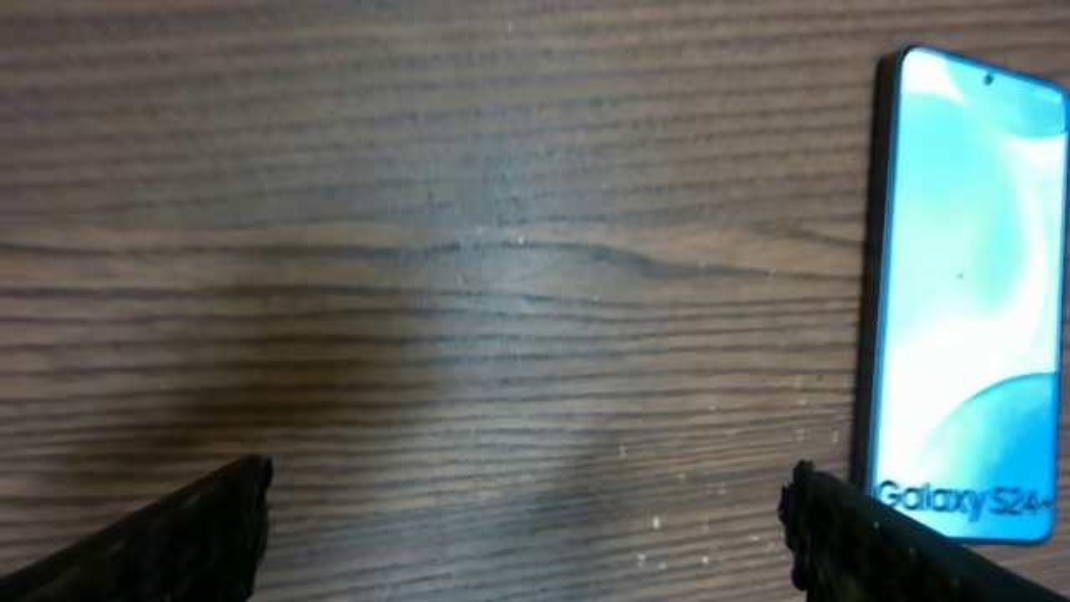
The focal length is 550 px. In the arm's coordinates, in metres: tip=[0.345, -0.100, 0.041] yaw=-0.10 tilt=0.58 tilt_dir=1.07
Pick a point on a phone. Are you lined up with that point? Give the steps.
Phone: pixel (957, 425)
Going straight down, the gripper lands at: (485, 444)
Offset right in the image ≈ 0.149 m
Offset up in the image ≈ 0.003 m
Image right, in the arm's axes = (cos(yaw), sin(yaw)) = (cos(-0.10), sin(-0.10)) = (0.995, -0.100)
Image up, in the arm's axes = (-sin(yaw), cos(yaw)) = (0.100, 0.995)
Move = offset right × image right + offset up × image up = 0.149 × (0.995, -0.100) + 0.003 × (0.100, 0.995) = (0.149, -0.012) m
New position = tip + move = (0.345, -0.100) + (0.149, -0.012) = (0.494, -0.112) m
Distance to move = √(0.149² + (-0.012)²) = 0.149 m
Lined up (within 0.02 m)? 0.149 ≥ 0.02, so no
